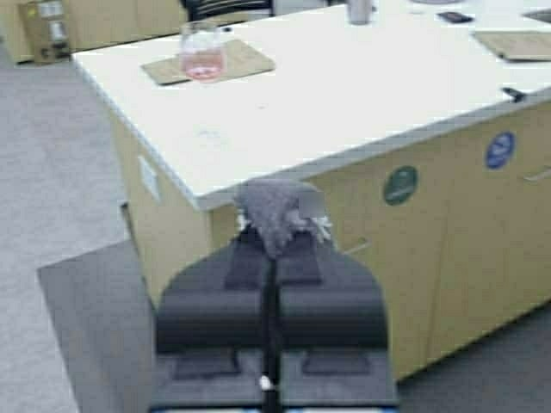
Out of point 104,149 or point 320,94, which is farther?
point 104,149

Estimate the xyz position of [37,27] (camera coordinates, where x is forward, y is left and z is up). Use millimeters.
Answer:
(3835, 1801, 1174)

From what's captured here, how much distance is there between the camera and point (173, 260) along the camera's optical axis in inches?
48.59

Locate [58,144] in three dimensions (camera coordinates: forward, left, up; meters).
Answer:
(2.908, 1.255, 0.270)

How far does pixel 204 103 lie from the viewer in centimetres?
116.7

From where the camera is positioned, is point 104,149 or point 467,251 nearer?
point 467,251

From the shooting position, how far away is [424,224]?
4.018 ft

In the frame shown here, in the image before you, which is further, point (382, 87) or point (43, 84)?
point (43, 84)

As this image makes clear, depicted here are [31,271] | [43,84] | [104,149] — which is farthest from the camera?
[43,84]

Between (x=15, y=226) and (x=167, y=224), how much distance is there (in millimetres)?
1428

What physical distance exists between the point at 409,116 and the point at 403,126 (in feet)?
0.151

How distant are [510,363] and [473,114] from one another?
83.1cm

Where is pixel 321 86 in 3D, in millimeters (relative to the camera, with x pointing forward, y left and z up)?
(1224, -55, 243)

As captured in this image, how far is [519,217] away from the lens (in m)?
1.420

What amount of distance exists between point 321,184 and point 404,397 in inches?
30.80

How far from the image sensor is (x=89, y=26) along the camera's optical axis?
13.437 ft

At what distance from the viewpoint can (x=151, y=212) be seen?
1297 mm

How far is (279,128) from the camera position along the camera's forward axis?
3.434 ft

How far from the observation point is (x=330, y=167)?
965 millimetres

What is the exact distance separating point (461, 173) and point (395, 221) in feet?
0.614

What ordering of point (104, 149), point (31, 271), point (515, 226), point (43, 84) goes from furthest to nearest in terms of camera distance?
point (43, 84) > point (104, 149) > point (31, 271) > point (515, 226)

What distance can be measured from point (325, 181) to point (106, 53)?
0.812 metres

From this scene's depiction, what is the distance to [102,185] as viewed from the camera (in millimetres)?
2543
